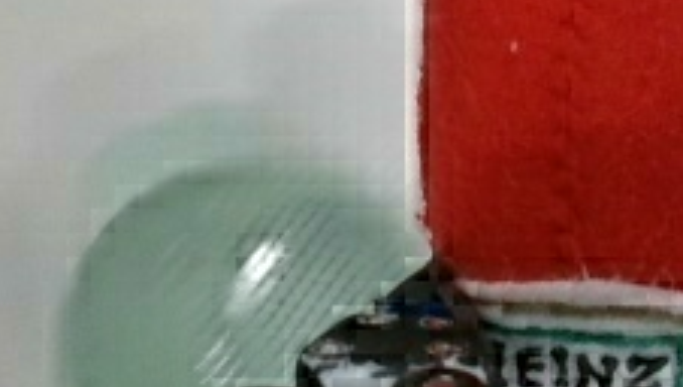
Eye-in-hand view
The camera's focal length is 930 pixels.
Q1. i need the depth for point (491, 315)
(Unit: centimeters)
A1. 14.5 centimeters

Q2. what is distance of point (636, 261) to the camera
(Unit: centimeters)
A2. 14.4 centimeters

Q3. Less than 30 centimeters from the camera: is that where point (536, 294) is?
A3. Yes

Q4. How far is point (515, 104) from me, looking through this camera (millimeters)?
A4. 145 millimeters

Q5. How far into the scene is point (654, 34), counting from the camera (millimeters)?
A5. 144 millimeters

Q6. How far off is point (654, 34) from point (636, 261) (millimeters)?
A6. 36 millimeters

